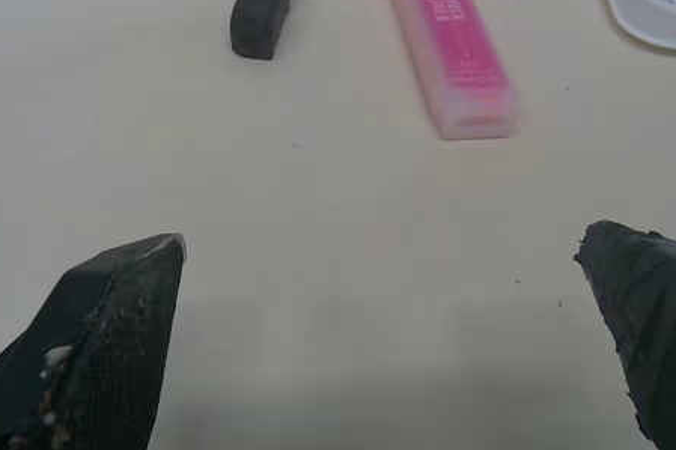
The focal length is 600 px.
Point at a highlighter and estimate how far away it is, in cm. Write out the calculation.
Pixel: (449, 24)
Opposite edges: (405, 42), (480, 14)
Span in pixels = √((480 − 405)² + (42 − 14)²) = 80 px
Actual span ≈ 2.6 cm
Distance = focal length × actual span / span in pixels = 600 × 2.6 / 80 = 19.5 cm
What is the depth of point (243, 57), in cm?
19.6
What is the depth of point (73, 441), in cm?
6.1
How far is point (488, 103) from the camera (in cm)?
17.4
